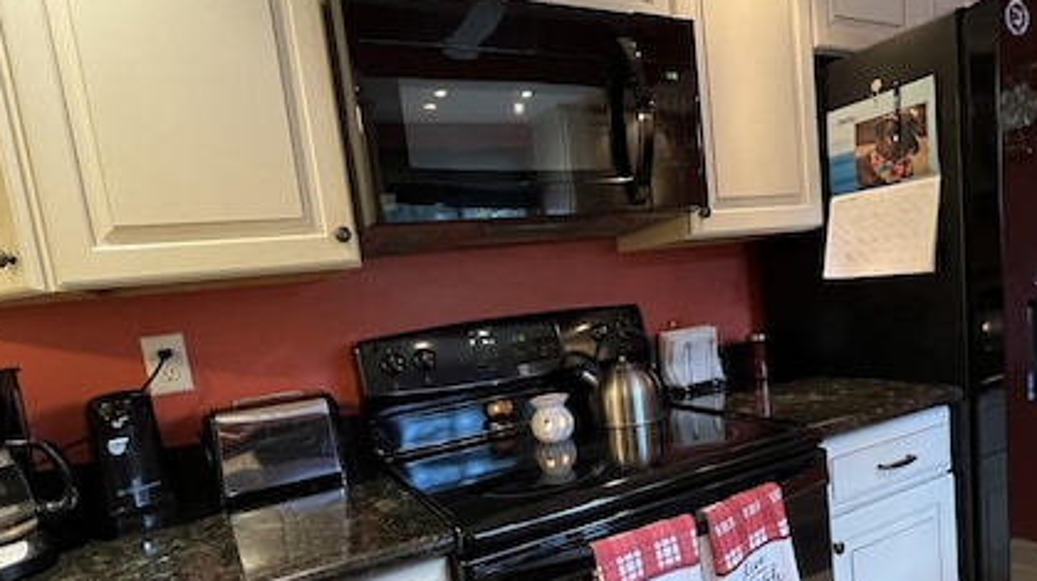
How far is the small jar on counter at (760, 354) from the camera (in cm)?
202.1
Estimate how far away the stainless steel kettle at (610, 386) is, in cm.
156.8
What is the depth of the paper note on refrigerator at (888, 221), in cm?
166.1
